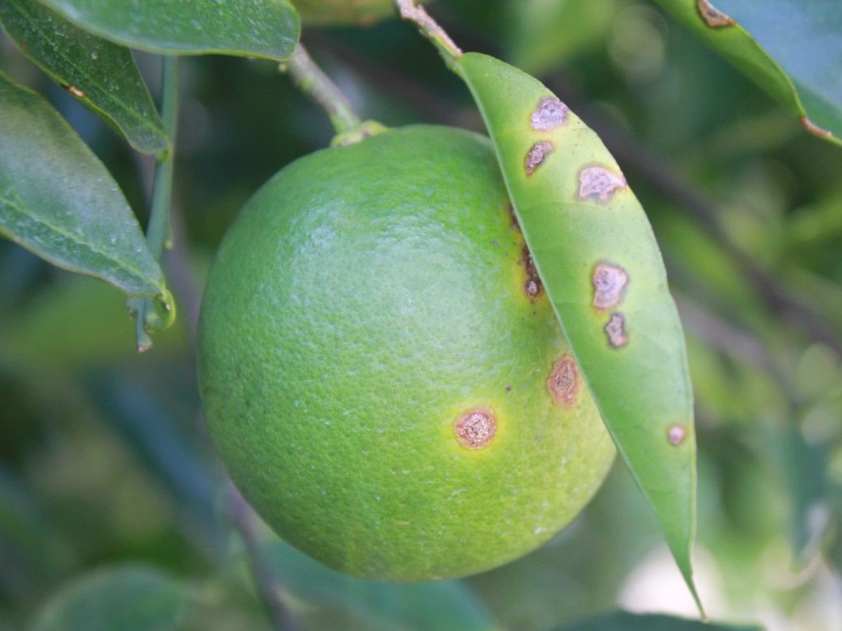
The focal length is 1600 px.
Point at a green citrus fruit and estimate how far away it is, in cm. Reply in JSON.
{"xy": [395, 363], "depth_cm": 21.9}
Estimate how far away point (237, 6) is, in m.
0.219
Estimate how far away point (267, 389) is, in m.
0.227
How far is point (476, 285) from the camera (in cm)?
22.2
